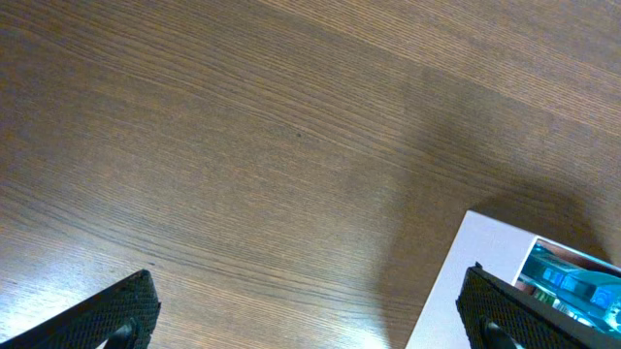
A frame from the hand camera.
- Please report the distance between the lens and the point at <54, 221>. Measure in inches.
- 12.0 in
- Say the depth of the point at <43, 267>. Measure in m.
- 0.309 m
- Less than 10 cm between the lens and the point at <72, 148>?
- No
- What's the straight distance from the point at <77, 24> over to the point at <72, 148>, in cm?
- 11.6 cm
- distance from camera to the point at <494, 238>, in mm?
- 278 mm
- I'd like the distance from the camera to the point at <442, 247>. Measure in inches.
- 13.2 in
